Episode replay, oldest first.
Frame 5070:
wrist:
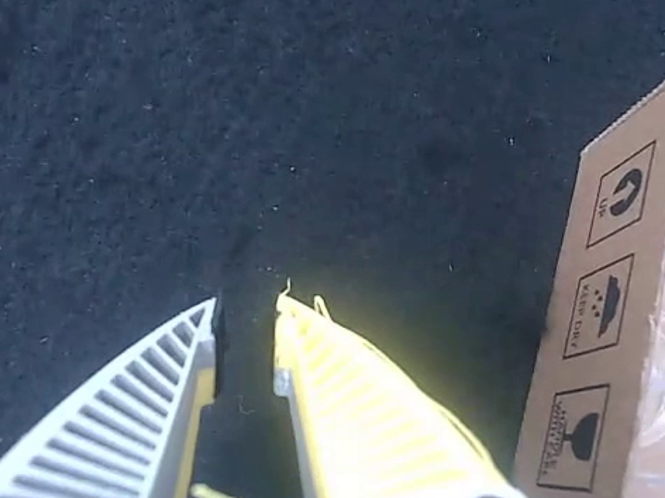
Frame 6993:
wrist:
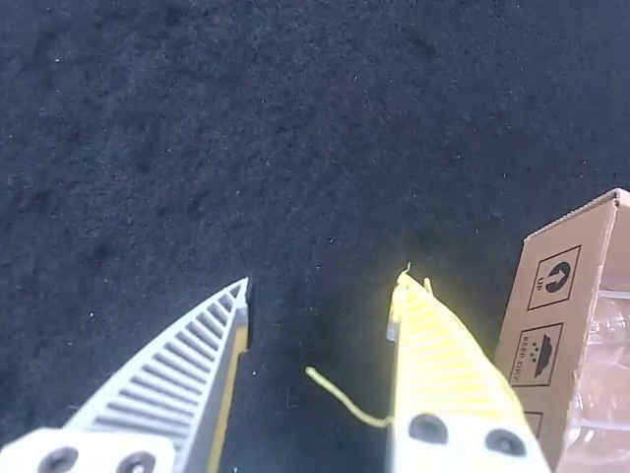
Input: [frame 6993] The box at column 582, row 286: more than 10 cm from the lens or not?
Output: Yes
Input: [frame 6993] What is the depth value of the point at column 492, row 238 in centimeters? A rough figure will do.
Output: 19 cm, roughly.
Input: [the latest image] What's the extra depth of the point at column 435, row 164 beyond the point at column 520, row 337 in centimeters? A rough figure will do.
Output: The gap is 4 cm.
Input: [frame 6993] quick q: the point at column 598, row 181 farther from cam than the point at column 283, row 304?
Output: Yes
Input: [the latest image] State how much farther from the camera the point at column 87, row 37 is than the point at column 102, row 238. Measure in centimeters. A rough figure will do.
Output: The point at column 87, row 37 is farther by 3 cm.
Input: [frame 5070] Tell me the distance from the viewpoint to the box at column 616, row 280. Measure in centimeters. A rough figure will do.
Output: Close to 15 cm.
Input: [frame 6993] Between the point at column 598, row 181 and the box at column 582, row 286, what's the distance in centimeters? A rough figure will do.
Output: Estimated: 10 cm.
